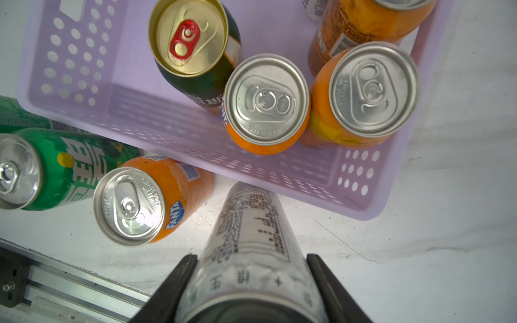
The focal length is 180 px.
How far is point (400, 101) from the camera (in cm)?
11.4
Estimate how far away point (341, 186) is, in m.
0.202
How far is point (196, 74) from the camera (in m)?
0.122
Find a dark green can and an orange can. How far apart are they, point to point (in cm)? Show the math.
Dark green can: at (54, 164), depth ~ 14.2 cm
Orange can: at (148, 195), depth ~ 12.9 cm
Difference in the image plane ~ 8.4 cm
Depth difference = 14.2 - 12.9 = 1.3 cm
Distance = sqrt(difference in the image plane**2 + depth difference**2) = sqrt(8.4**2 + 1.3**2) = 8.5 cm
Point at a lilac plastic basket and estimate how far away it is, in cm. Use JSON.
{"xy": [110, 94], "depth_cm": 24.0}
